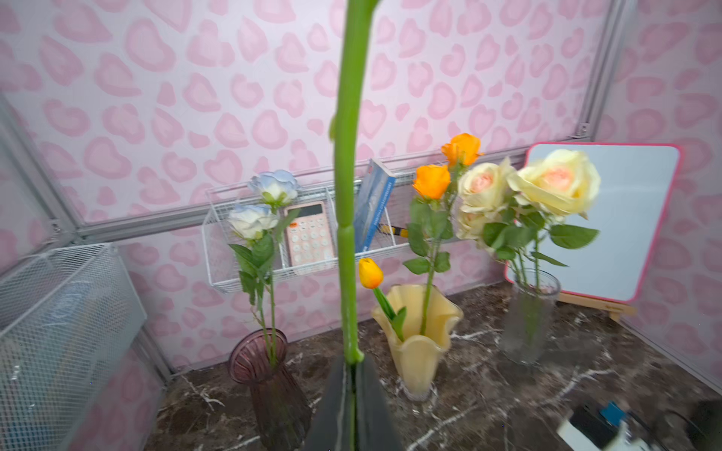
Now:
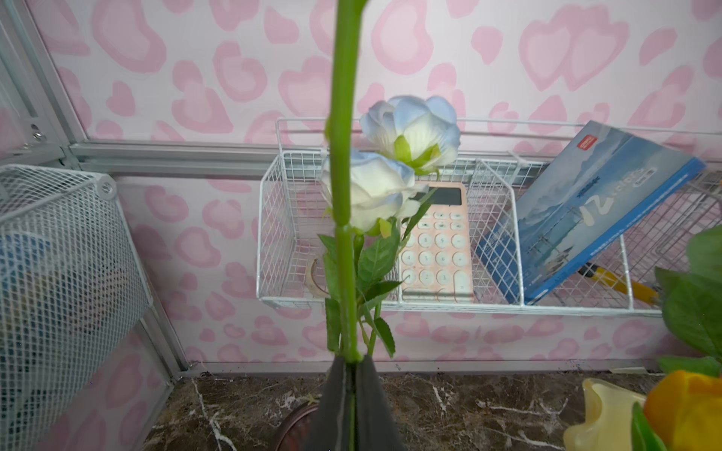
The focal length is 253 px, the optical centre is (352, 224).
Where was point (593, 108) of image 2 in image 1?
[385, 145]
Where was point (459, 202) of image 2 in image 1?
[321, 211]
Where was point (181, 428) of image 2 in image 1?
[180, 404]
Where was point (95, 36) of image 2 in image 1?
[86, 165]
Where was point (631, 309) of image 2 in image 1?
[395, 245]
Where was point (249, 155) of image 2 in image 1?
[194, 211]
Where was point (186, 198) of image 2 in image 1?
[157, 246]
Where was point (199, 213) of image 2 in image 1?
[167, 254]
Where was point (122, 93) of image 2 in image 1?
[106, 192]
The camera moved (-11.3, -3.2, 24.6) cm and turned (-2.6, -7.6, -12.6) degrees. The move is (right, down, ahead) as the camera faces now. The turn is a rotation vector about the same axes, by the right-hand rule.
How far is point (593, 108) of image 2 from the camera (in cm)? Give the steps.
Match in image 1: (385, 145)
Lens distortion: small
Corrected for the turn = (385, 145) rotated by (2.6, 7.6, 12.6) degrees = (439, 143)
Shift in x = 439 - 593 = -154 px
Pixels from centre = 439 - 352 = 87 px
Depth = (focal length × move right - pixels from centre × move ahead) / shift = (253 × (-11.3) - 87 × 24.6) / (-154) = (-2858.9 - 2140.2) / (-154) = -4999.1 / (-154) = 32.5 cm
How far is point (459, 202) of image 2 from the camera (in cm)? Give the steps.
Match in image 1: (321, 211)
Lens distortion: small
Corrected for the turn = (321, 211) rotated by (2.6, 7.6, 12.6) degrees = (359, 197)
Shift in x = 359 - 459 = -100 px
Pixels from centre = 359 - 352 = 7 px
Depth = (focal length × move right - pixels from centre × move ahead) / shift = (253 × (-11.3) - 7 × 24.6) / (-100) = (-2858.9 - 172.2) / (-100) = -3031.1 / (-100) = 30.3 cm
